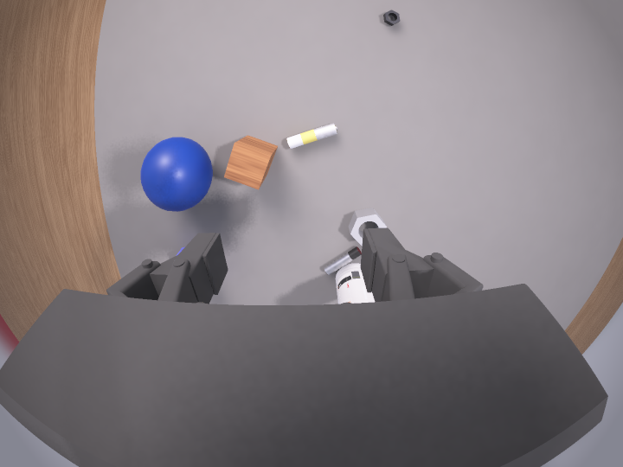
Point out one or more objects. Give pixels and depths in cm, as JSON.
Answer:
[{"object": "block", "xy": [250, 161], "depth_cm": 19.1}, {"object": "ball", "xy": [176, 174], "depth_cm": 17.8}, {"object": "battery", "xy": [312, 136], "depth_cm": 21.5}, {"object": "nut", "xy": [362, 218], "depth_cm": 24.5}]

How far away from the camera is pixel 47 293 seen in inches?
53.60

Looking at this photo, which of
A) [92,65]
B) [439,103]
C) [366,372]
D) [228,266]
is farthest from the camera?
[92,65]

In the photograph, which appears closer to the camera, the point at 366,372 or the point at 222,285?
the point at 366,372

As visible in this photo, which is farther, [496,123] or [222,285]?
[222,285]

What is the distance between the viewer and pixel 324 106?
0.211m

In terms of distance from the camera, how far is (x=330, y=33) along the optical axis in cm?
17.8

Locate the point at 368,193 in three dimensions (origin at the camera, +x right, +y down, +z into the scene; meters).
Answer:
(0.056, -0.040, 0.251)

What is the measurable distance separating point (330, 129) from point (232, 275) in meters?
0.200

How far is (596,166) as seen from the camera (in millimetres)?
215

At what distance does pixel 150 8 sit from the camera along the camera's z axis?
0.151 meters

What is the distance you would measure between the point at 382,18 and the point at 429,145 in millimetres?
129

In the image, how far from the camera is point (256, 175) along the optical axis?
0.197m

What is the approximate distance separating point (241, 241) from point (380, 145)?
17.4cm

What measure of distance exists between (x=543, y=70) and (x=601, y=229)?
1.134 ft

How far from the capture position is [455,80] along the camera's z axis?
0.192m

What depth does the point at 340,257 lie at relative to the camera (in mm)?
282

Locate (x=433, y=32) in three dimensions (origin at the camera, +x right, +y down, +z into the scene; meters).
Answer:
(0.113, -0.185, 0.171)
